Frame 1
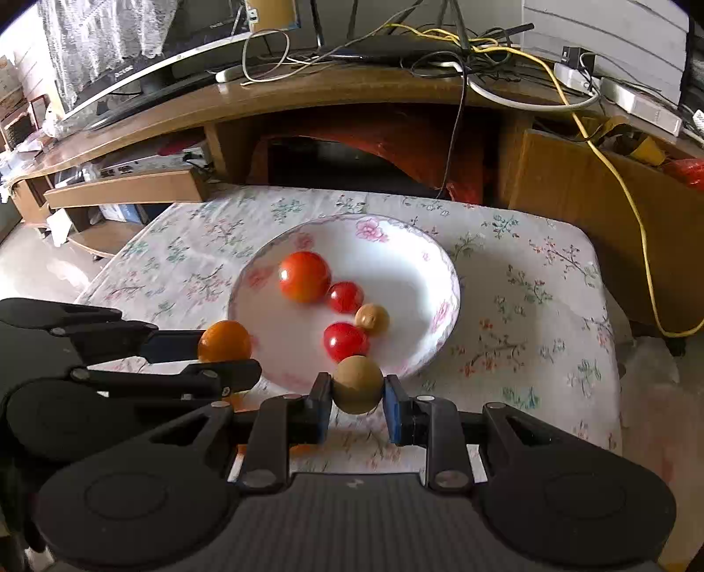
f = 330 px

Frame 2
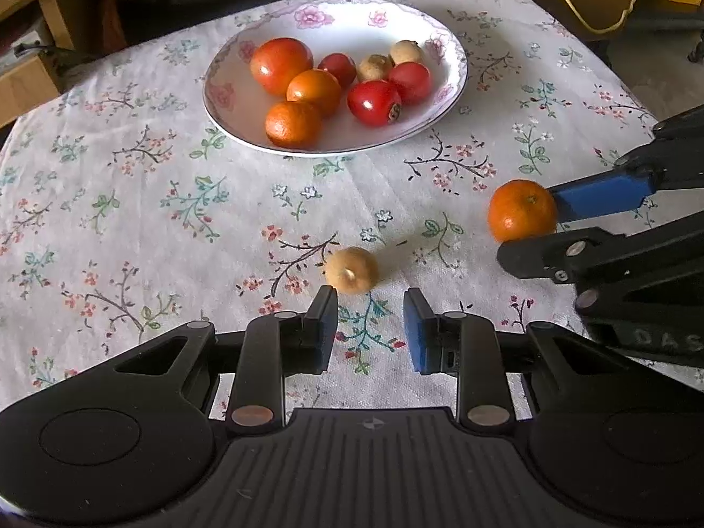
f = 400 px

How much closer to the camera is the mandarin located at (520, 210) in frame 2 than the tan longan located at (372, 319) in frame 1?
72 millimeters
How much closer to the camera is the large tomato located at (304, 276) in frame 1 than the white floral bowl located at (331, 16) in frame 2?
60 millimeters
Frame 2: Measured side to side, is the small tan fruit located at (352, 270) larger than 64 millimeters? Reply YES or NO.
NO
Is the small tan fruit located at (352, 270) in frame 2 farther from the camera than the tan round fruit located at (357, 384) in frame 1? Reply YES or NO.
YES
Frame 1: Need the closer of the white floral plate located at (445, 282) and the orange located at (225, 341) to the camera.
the orange
